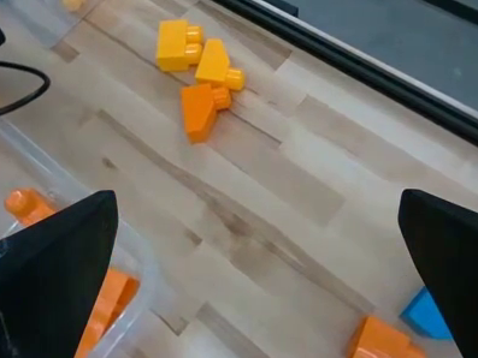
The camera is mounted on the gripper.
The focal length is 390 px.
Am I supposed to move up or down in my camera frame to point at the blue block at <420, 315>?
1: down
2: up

1: down

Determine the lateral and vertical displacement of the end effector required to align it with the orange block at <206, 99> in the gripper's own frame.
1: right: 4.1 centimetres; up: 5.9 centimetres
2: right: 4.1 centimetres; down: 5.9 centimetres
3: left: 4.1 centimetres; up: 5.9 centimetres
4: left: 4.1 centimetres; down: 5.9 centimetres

4: left: 4.1 centimetres; down: 5.9 centimetres

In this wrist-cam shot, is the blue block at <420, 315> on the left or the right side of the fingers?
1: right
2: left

1: right

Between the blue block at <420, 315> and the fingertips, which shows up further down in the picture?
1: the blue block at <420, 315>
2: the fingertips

1: the blue block at <420, 315>

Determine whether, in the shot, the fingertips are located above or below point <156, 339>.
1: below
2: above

2: above

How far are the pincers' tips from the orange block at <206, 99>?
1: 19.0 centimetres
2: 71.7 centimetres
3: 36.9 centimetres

3: 36.9 centimetres

